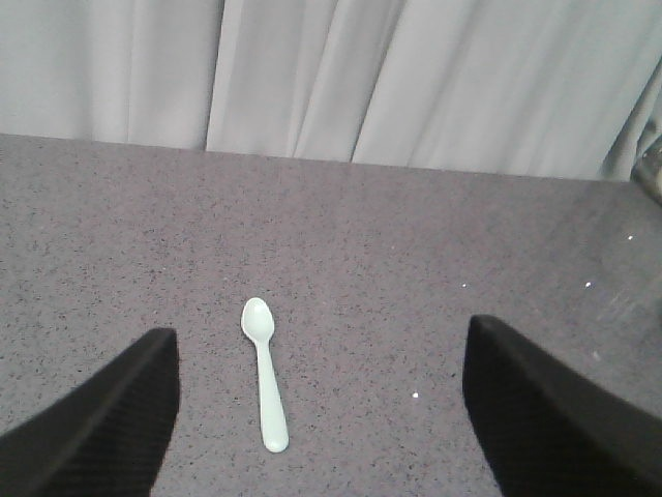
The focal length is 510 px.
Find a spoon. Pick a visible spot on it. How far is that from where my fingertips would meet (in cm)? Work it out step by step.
Where the fingertips would meet: at (319, 358), depth ≈ 12.0 cm
Spoon: at (266, 384), depth ≈ 46.8 cm
Ahead = object depth - fingertip depth = 46.8 - 12.0 = 34.8 cm
Right of the fingertips ≈ -4.8 cm
Down from the fingertips ≈ 11.0 cm
Total distance = √(ahead² + right² + down²) = √(34.8² + (-4.8)² + 11.0²) = 36.8 cm
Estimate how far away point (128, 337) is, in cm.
48.2
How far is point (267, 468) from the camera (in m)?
0.42
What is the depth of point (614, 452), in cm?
6.9
